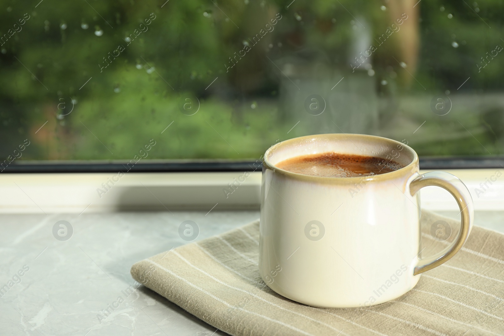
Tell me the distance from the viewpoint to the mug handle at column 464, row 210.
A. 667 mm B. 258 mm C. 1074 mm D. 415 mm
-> D.
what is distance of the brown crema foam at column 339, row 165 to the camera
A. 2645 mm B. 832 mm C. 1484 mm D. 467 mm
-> D.
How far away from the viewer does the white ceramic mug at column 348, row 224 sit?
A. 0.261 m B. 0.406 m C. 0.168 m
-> B.
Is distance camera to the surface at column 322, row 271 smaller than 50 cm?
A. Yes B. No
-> A.
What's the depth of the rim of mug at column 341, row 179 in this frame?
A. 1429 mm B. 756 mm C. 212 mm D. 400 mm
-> D.
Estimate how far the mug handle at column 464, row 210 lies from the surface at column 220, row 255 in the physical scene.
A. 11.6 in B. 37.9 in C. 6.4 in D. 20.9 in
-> C.
